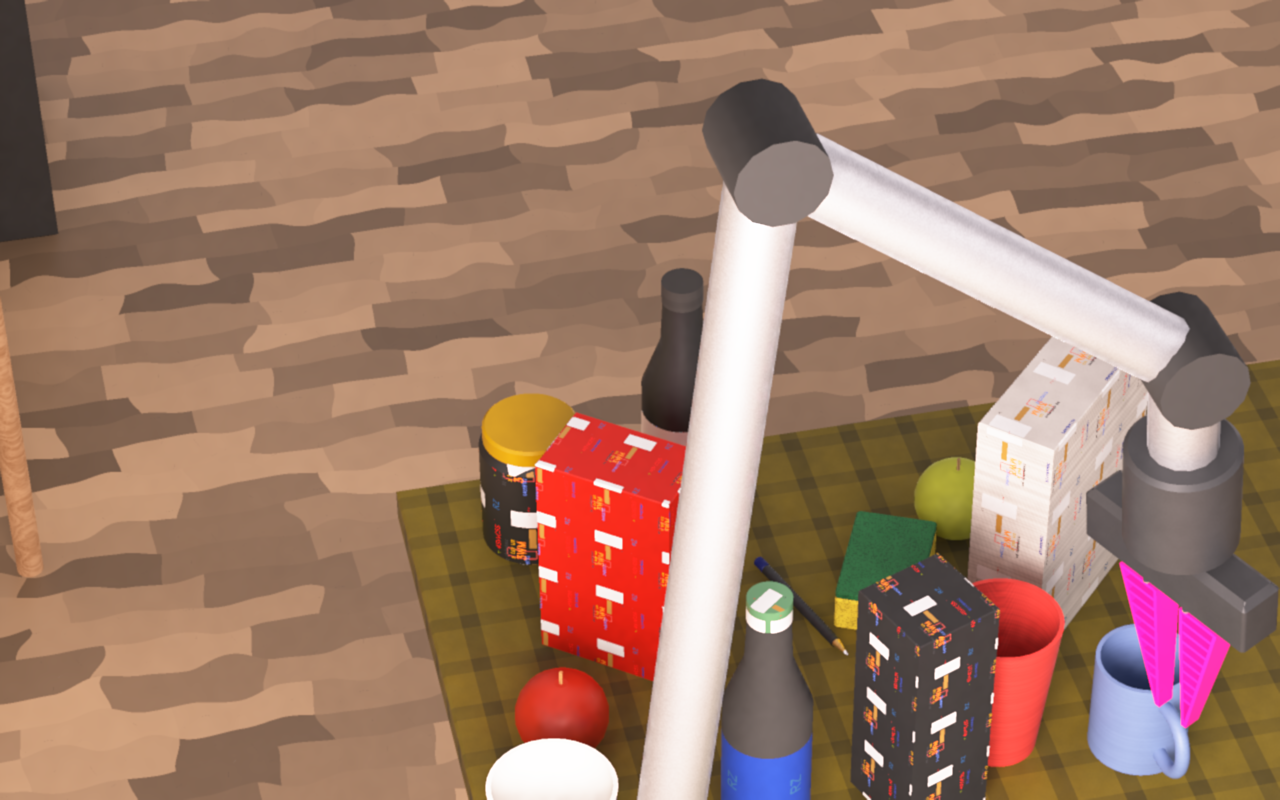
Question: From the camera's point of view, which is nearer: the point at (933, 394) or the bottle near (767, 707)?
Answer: bottle near (767, 707)

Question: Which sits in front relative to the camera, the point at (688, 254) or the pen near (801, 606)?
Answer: pen near (801, 606)

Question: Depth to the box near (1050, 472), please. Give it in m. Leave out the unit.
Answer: 2.37

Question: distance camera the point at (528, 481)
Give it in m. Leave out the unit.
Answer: 2.52

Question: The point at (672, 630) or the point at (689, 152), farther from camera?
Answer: point at (689, 152)

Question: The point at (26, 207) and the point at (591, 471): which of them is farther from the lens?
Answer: point at (26, 207)

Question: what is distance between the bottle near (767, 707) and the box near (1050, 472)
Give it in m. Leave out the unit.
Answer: 0.28

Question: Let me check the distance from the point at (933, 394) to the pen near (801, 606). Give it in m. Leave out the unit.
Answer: 1.43

